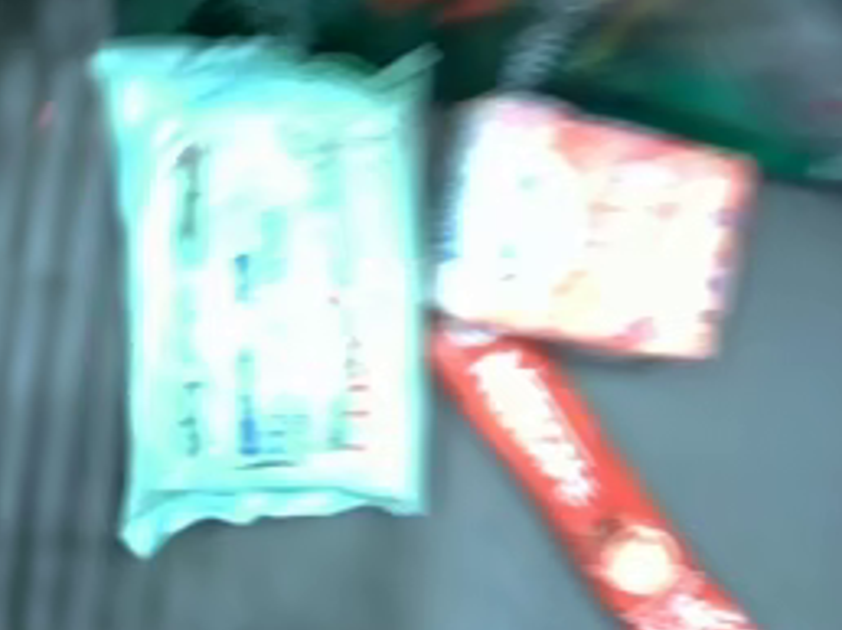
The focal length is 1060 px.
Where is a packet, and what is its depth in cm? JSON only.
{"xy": [265, 135], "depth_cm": 25.5}
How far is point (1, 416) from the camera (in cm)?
27.4
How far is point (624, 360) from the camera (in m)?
0.30
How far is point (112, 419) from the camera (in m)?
0.28
